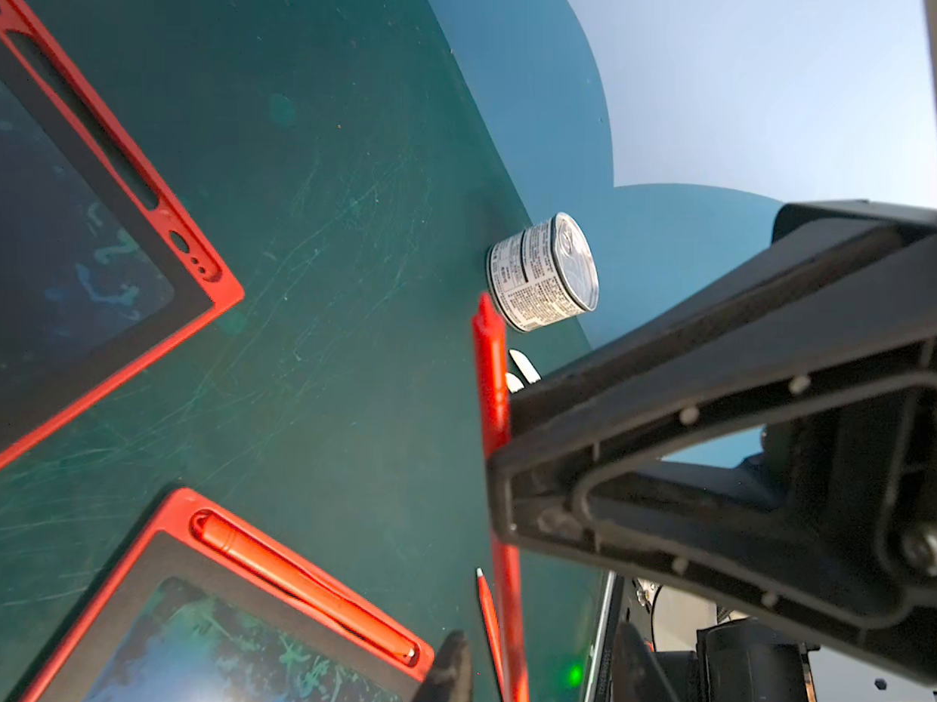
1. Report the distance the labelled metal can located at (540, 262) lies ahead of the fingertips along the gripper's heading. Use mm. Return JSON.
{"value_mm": 281}
